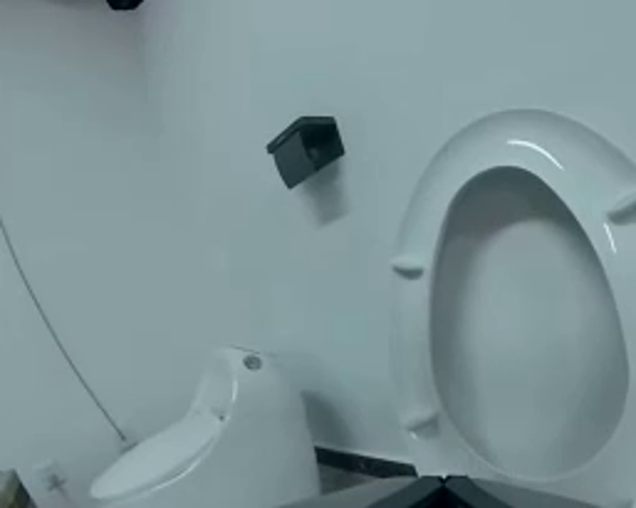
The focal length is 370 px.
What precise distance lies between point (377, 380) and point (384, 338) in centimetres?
15.1

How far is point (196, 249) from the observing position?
1703mm

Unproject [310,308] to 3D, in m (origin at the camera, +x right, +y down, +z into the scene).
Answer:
(-0.027, 0.169, 1.194)

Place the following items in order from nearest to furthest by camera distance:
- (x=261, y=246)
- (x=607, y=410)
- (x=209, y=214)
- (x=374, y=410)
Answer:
(x=607, y=410)
(x=374, y=410)
(x=261, y=246)
(x=209, y=214)

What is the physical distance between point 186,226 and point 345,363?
1009 millimetres

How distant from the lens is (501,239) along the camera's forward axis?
377mm

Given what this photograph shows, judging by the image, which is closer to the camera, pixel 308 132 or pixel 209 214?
pixel 308 132

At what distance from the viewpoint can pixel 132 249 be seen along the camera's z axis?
1740 millimetres

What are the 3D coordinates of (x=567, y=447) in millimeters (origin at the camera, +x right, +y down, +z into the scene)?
(244, 199, 290)

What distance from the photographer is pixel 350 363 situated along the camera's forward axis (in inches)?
43.67

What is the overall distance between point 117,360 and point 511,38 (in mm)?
1777

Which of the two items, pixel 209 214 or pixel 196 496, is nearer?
pixel 196 496

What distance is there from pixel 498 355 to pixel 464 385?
55 millimetres

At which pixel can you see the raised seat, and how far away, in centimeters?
(535, 306), 34.1 centimeters

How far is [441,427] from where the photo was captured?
14.97 inches

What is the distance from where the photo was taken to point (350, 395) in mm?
1148

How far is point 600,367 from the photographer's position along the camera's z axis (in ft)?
0.91

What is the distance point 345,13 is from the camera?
2.823 ft
